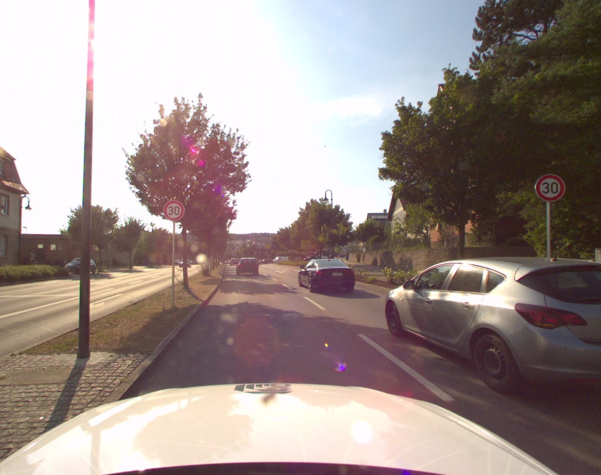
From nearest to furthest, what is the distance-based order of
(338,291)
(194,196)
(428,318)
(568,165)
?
(428,318), (568,165), (194,196), (338,291)

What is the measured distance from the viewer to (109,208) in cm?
3563

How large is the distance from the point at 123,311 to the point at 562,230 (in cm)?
1373

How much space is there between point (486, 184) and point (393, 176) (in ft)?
11.1

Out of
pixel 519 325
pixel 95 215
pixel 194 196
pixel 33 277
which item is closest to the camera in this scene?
pixel 519 325

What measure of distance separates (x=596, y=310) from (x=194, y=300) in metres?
9.66

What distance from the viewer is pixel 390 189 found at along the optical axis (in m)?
13.5

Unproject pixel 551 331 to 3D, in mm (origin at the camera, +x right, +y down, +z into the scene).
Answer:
(2229, 848, 3405)

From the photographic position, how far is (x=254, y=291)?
14928 millimetres

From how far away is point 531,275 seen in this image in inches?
154

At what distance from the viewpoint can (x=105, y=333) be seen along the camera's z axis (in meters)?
5.91

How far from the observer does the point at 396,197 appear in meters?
13.2

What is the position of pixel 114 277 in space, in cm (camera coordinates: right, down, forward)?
(-1532, 319, 2635)

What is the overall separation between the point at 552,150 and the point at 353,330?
7369mm

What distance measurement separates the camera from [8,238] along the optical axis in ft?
77.0

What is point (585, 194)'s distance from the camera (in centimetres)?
1197

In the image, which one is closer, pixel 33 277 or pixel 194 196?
pixel 194 196

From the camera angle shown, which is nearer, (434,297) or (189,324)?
(434,297)

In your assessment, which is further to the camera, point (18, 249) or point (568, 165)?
point (18, 249)

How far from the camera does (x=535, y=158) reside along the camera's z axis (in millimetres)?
10448

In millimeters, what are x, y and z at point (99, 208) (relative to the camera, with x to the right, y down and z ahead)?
(-21784, -3135, 34863)

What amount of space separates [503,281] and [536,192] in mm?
5344

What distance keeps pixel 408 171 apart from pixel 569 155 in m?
4.07
